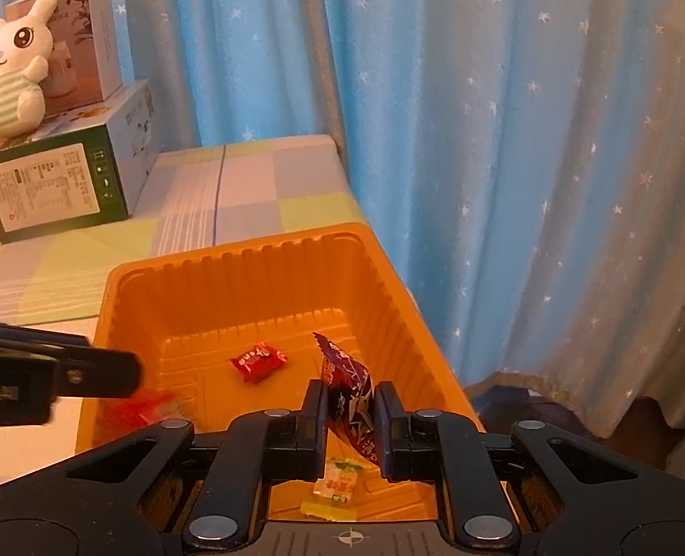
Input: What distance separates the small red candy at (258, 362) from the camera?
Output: 33.2 centimeters from the camera.
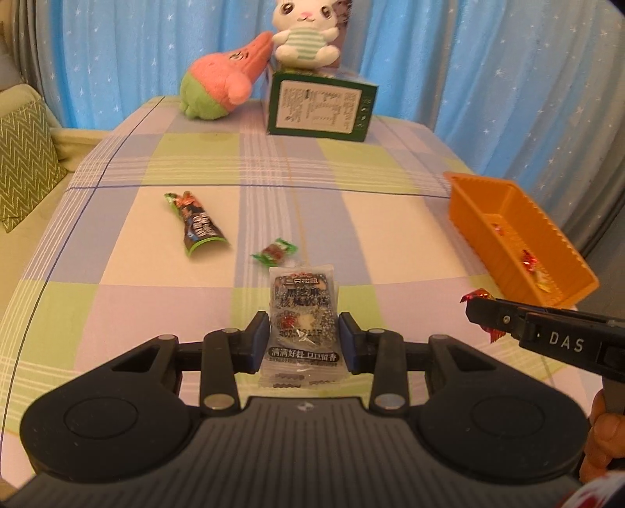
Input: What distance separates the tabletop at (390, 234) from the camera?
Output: 37.7 centimeters from the camera.
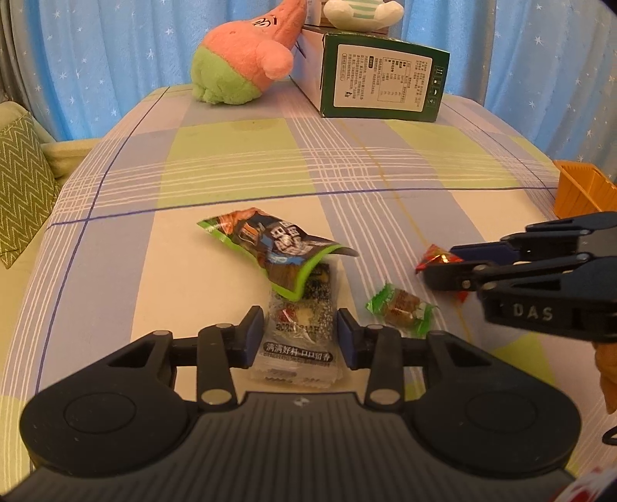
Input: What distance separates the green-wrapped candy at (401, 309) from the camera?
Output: 16.7 centimeters from the camera.
